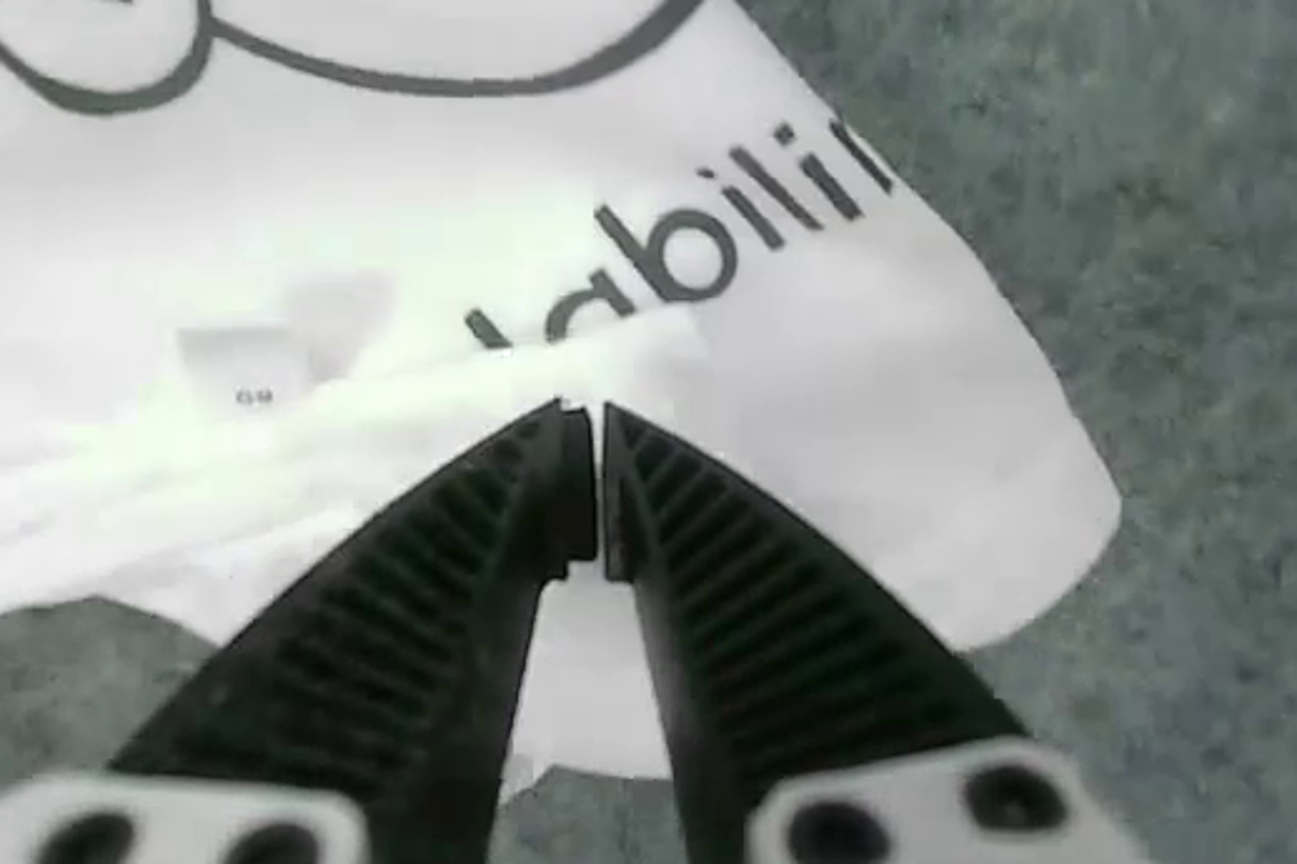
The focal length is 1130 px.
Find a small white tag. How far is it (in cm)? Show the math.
Location: (254, 371)
Edges: (192, 373), (312, 367)
Span in pixels = sqrt((312 - 192)^2 + (373 - 367)^2) = 120 px
Actual span: about 1.7 cm
Depth = focal length * actual span / span in pixels = 1130 * 1.7 / 120 = 16.0 cm
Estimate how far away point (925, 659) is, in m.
0.09
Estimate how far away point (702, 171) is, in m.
0.16
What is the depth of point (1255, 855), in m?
0.22
